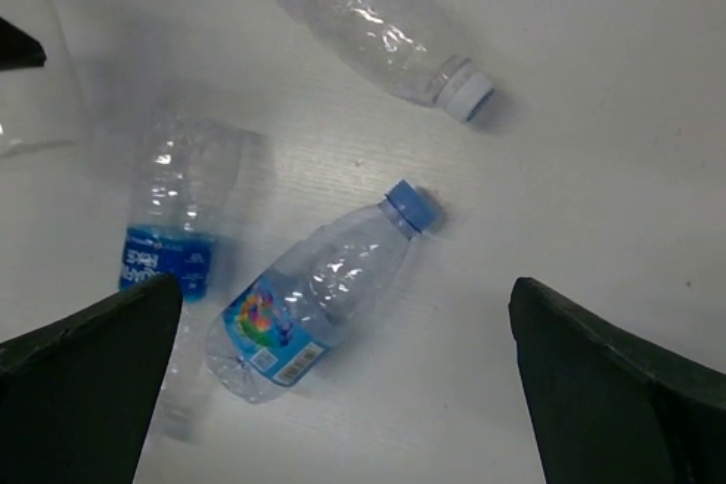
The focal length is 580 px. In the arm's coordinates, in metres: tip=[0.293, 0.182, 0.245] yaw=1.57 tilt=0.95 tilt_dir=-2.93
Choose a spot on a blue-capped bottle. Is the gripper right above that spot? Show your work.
Blue-capped bottle: pixel (297, 312)
Where the gripper would land: (458, 264)
Gap right in the picture ~ -0.083 m
Gap up in the picture ~ -0.026 m
Picture right, in the arm's axes = (cos(yaw), sin(yaw)) = (cos(1.57), sin(1.57)) = (0.001, 1.000)
Picture up, in the arm's axes = (-sin(yaw), cos(yaw)) = (-1.000, 0.001)
Move = gap right * picture right + gap up * picture up = -0.083 * (0.001, 1.000) + (-0.026) * (-1.000, 0.001) = (0.026, -0.083) m
New position = tip + move = (0.293, 0.182) + (0.026, -0.083) = (0.319, 0.099) m
Length of the move = sqrt(0.026**2 + (-0.083)**2) = 0.087 m
Lined up (within 0.02 m)? 0.087 >= 0.02, so no
